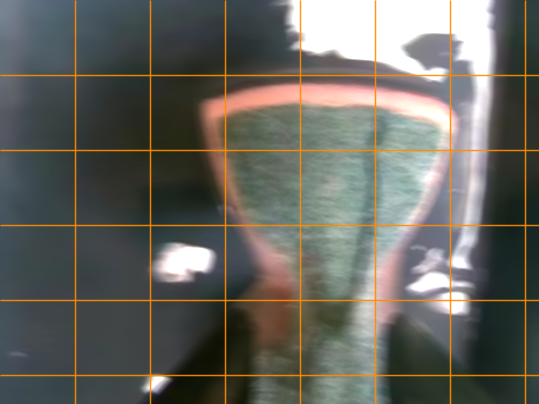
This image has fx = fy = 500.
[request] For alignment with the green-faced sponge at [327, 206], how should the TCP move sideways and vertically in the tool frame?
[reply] right by 0.1 inches, then up by 1.0 inches
